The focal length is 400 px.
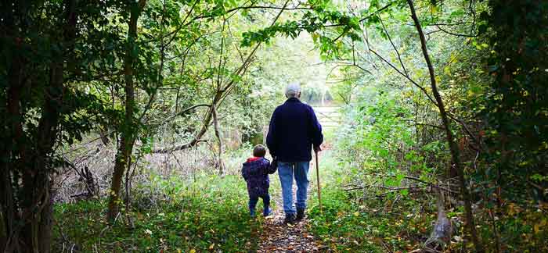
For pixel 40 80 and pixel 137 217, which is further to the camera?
pixel 137 217

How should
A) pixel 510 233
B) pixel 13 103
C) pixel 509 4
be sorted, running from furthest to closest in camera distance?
1. pixel 510 233
2. pixel 13 103
3. pixel 509 4

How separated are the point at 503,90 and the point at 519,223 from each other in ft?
5.71

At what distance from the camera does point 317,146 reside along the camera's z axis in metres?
6.64

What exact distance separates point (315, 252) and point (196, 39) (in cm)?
359

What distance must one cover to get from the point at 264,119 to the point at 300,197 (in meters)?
8.06

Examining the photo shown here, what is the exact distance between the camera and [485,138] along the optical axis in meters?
2.73

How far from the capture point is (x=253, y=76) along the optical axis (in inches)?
468

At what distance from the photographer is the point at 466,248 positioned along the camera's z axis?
14.1 feet

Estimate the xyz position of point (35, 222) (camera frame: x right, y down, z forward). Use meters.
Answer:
(-1.97, 0.79, 3.27)

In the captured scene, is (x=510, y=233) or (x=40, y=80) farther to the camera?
(x=510, y=233)

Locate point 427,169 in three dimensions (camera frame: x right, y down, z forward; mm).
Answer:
(1985, 561, 5109)

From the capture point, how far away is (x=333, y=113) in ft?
44.0

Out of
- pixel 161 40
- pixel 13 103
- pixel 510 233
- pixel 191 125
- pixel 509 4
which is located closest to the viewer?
pixel 509 4

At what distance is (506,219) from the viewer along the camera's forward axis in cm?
359

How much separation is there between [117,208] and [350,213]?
11.8 feet

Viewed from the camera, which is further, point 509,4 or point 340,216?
point 340,216

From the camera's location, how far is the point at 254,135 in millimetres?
14914

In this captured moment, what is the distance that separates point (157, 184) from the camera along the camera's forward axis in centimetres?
712

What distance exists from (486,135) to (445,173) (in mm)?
3012

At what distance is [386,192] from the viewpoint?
6.55 meters

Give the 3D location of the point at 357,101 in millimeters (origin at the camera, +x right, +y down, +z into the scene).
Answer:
(1976, -584, 9383)

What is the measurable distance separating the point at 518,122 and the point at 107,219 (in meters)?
5.09
